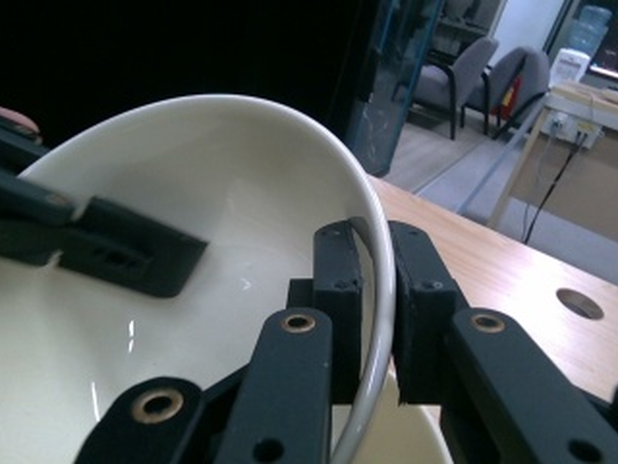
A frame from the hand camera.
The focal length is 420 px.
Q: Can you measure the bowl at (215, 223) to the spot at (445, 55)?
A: about 398.3 cm
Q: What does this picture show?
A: A black robotic gripper is pinching the rim of a shiny cream-colored bowl above a light wooden table.
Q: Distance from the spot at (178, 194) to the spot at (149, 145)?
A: about 2.0 cm
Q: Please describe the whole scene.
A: In the foreground, black gripper fingers hold the rim of a glossy off-white bowl, with another black gripper part reaching over the bowl on the left and another pale rounded rim visible below. A light wooden table with a round hole in it lies behind them. In the background there are gray chairs, a glass panel, a water dispenser and another table with cables hanging by it.
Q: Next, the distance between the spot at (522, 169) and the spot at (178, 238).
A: about 163.3 cm
